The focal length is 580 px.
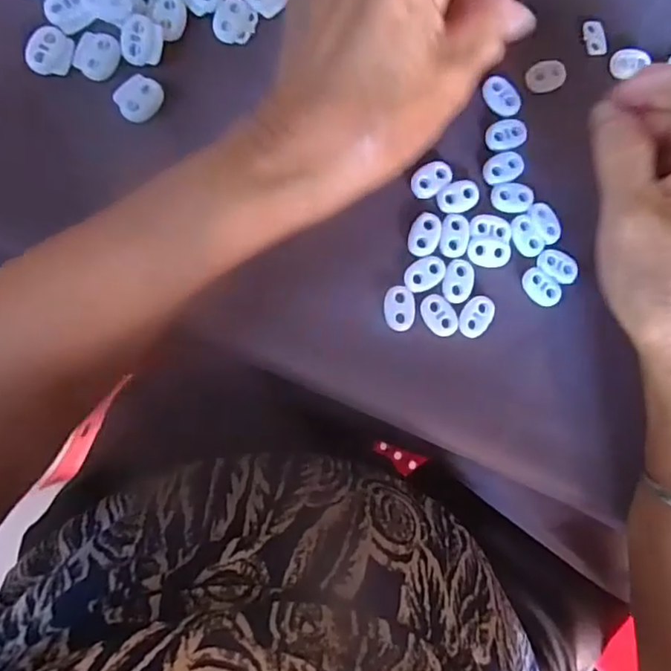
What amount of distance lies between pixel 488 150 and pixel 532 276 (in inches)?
2.79

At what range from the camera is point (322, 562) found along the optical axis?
0.926 feet

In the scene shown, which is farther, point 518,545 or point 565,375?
point 518,545

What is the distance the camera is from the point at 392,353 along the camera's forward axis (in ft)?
0.962

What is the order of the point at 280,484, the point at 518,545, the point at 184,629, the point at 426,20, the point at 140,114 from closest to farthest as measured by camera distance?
1. the point at 426,20
2. the point at 184,629
3. the point at 140,114
4. the point at 280,484
5. the point at 518,545

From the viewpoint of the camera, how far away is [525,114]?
0.303 m

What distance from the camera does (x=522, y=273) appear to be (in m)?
0.298

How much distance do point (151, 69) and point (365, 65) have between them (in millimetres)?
142

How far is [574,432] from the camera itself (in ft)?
0.962

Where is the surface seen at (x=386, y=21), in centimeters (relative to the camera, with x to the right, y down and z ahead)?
(1.7, -10.4, 19.2)

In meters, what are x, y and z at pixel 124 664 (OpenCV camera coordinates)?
(-0.071, 0.111, 0.201)

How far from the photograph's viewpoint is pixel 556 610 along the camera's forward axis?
378 mm

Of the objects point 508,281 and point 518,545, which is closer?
point 508,281

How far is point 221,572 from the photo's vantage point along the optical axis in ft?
0.895

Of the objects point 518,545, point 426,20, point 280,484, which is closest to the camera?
point 426,20

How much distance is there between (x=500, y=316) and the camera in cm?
29.6

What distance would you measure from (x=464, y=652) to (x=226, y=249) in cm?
21.5

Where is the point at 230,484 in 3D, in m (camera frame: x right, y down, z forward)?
(-0.056, 0.081, 0.321)

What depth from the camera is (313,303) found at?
298mm

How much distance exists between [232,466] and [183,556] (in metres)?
0.058

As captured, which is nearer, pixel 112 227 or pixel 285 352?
pixel 112 227

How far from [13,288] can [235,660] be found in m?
0.162

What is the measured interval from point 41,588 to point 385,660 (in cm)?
18.3
